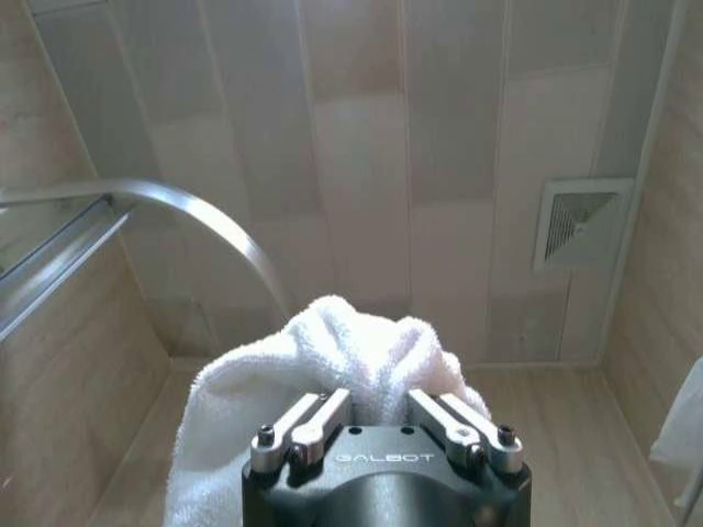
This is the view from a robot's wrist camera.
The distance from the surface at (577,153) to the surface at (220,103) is 1.2 meters.
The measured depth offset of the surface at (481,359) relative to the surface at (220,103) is 0.3 meters.
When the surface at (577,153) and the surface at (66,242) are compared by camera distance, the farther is the surface at (577,153).
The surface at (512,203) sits 1.3 meters from the camera.
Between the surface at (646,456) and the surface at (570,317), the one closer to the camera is the surface at (646,456).
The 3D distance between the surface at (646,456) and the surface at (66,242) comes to 1.8 meters.
